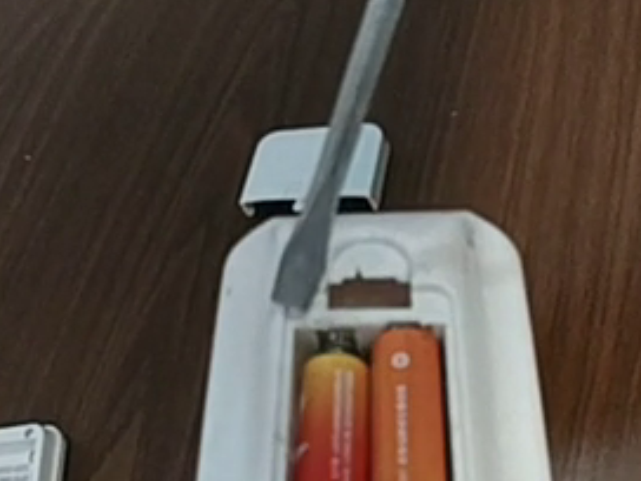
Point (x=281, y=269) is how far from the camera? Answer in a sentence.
The camera sees point (x=281, y=269) at a depth of 119 millimeters.

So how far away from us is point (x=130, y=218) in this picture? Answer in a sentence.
Along the camera's viewing axis, point (x=130, y=218) is 343 millimeters out.

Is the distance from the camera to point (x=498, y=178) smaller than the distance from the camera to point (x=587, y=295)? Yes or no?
No.

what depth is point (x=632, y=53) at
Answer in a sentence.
Point (x=632, y=53) appears at a camera distance of 292 millimeters.

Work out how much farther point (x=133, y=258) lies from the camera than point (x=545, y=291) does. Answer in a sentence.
Along the viewing axis, point (x=133, y=258) lies beyond point (x=545, y=291) by 79 millimeters.

